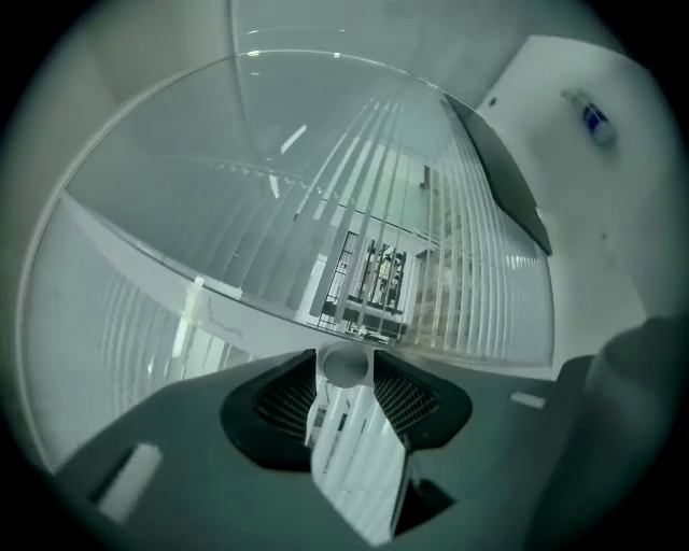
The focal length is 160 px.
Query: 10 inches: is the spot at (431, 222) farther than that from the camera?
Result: no
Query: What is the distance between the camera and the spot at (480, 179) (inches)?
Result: 8.9 inches
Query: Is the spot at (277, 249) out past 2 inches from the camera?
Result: yes
